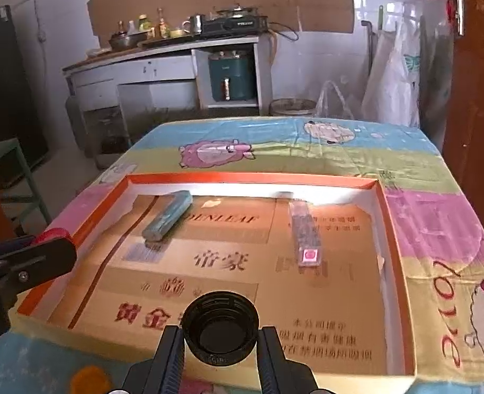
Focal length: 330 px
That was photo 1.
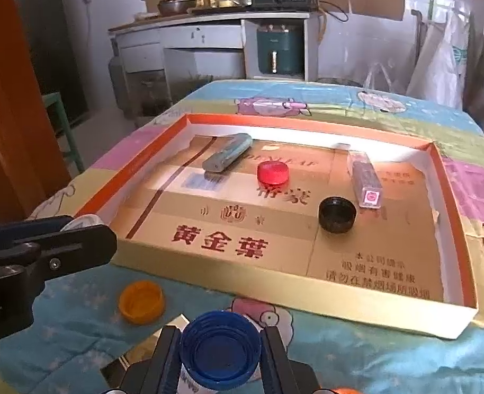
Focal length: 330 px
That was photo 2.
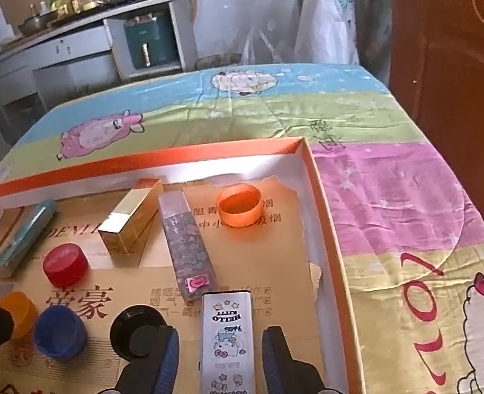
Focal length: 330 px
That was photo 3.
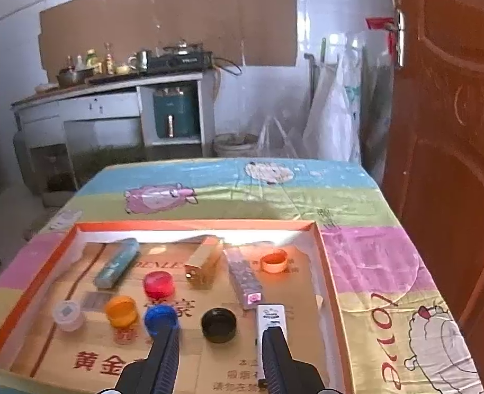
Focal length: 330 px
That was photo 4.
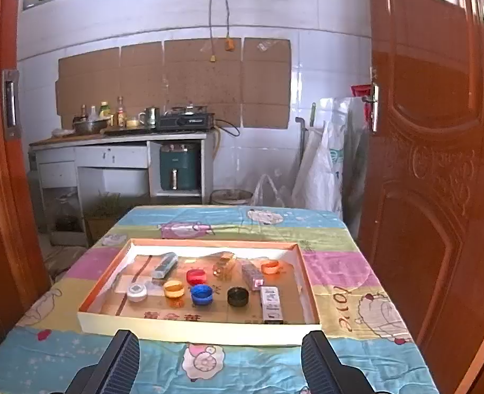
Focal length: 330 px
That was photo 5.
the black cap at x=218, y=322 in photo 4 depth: 0.26 metres
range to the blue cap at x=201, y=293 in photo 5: 0.43 metres
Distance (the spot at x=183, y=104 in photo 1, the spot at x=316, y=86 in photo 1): 0.85 metres
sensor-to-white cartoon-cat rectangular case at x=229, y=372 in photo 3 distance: 0.13 metres
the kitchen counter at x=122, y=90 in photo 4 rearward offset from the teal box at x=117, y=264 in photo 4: 1.27 metres
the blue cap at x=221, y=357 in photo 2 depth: 0.11 metres
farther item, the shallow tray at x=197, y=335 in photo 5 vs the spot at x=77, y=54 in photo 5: The spot at x=77, y=54 in photo 5
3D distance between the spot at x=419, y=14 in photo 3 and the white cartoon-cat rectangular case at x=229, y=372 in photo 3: 0.83 metres
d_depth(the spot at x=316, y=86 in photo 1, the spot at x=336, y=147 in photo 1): 1.49 metres
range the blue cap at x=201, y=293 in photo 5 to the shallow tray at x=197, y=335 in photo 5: 0.09 metres
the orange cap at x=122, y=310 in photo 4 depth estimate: 0.26 metres
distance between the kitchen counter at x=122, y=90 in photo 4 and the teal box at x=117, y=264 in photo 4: 1.51 metres
